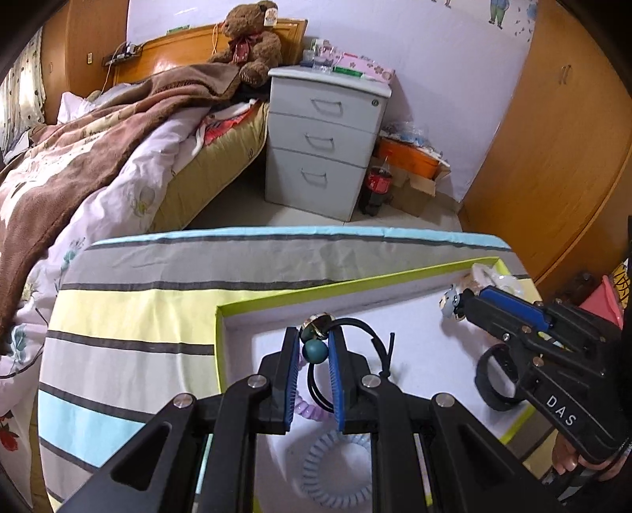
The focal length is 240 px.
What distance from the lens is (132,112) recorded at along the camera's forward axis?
1.701ft

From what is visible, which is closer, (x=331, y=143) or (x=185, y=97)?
(x=185, y=97)

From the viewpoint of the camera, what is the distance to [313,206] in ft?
3.318

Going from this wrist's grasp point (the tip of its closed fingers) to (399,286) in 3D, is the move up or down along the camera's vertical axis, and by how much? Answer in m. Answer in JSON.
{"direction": "up", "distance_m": 0.023}

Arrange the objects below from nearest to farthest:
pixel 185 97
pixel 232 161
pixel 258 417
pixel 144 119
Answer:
pixel 258 417
pixel 144 119
pixel 185 97
pixel 232 161

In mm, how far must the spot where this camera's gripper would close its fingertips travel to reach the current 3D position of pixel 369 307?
70

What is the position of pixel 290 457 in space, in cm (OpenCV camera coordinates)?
(-1.3, 11.1, 11.3)

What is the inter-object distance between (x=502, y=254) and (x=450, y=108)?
107.2cm

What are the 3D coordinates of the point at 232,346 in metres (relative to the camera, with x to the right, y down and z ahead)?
(-0.052, 0.050, 0.149)

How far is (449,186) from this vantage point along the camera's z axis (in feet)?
3.887

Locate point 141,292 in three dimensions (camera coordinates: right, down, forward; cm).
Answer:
(-14.1, 1.7, 16.4)

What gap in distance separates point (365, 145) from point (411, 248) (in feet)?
2.149

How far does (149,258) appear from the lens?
0.605ft

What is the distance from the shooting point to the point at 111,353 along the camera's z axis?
128mm

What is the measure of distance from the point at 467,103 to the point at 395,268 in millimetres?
1236

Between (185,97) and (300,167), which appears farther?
(300,167)

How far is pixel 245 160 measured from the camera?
2.449 feet

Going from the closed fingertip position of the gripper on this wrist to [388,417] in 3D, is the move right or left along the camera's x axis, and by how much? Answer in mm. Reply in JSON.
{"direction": "right", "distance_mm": 23}

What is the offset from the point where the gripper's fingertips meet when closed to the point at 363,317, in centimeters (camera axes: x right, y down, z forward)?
(4.0, 0.0, 5.0)

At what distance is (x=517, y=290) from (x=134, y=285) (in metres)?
0.349

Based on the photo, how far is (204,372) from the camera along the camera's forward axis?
0.455 ft

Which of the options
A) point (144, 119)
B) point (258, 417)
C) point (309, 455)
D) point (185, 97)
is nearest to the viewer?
point (258, 417)

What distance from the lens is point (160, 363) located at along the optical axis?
5.32 inches

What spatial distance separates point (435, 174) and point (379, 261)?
102.4 centimetres

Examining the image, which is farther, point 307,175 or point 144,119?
point 307,175

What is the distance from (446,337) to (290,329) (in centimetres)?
14.4

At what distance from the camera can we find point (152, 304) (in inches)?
6.30
